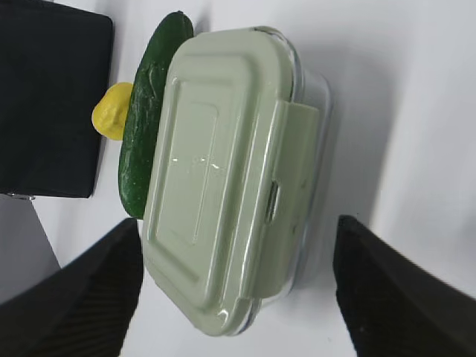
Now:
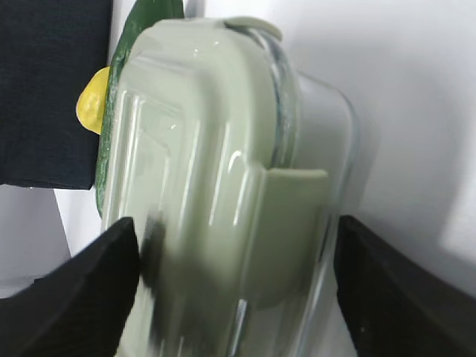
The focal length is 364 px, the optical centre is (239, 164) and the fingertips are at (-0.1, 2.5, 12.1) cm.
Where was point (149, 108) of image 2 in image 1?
[199, 87]
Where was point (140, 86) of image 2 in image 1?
[191, 73]
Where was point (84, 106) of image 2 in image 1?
[102, 113]
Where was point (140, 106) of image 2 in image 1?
[189, 88]
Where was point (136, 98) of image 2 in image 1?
[184, 83]
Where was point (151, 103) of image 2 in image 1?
[201, 83]
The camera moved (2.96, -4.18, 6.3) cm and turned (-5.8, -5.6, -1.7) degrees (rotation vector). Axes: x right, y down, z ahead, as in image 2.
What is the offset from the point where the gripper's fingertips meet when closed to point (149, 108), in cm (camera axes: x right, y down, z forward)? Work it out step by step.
Match in image 1: (199, 87)
Lens distortion: small
Without the rotation = (199, 87) rotated by (5.8, 5.6, 1.7) degrees = (237, 47)
Parallax in x = 237 − 149 = 88 px
Pixels from centre = 237 − 239 = -2 px
Depth = (focal length × move right − pixels from centre × move ahead) / parallax = (364 × 2.96 − (-2) × 6.3) / 88 = (1077.44 − (-12.6)) / 88 = 1090.04 / 88 = 12.4 cm
Right of the camera = (x − centre x) × depth / focal length = (149 − 239) × 12.4 / 364 = -3.1 cm
Down from the camera = (y − centre y) × depth / focal length = (108 − 164) × 12.4 / 364 = -1.9 cm
From the fingertips = (right, down, depth) − fingertips = (-3.1, -1.9, 12.4) − (-0.1, 2.5, 12.1) = (-3.0, -4.4, 0.3) cm
Between the fingers? no
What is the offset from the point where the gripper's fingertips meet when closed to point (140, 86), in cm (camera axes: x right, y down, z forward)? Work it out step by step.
Match in image 1: (191, 73)
Lens distortion: small
Without the rotation = (191, 73) rotated by (5.8, 5.6, 1.7) degrees = (229, 33)
Parallax in x = 229 − 140 = 89 px
Pixels from centre = 229 − 239 = -10 px
Depth = (focal length × move right − pixels from centre × move ahead) / parallax = (364 × 2.96 − (-10) × 6.3) / 89 = (1077.44 − (-63)) / 89 = 1140.44 / 89 = 12.8 cm
Right of the camera = (x − centre x) × depth / focal length = (140 − 239) × 12.8 / 364 = -3.5 cm
Down from the camera = (y − centre y) × depth / focal length = (86 − 164) × 12.8 / 364 = -2.7 cm
From the fingertips = (right, down, depth) − fingertips = (-3.5, -2.7, 12.8) − (-0.1, 2.5, 12.1) = (-3.4, -5.2, 0.7) cm
Between the fingers? no
